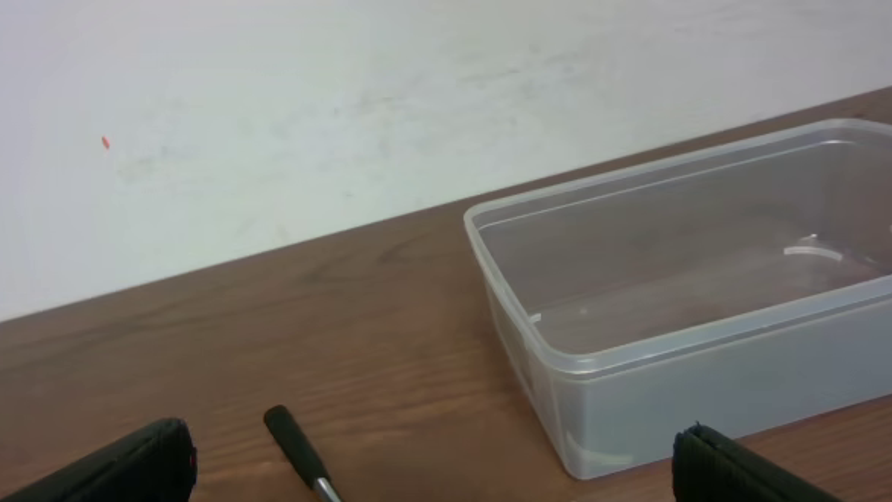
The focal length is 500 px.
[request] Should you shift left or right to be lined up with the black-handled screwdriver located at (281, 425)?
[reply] left
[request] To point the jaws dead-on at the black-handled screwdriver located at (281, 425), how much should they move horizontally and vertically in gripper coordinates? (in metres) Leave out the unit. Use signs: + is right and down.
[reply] -0.106, 0.172
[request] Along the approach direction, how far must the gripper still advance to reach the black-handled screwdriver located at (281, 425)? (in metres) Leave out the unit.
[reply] 0.189
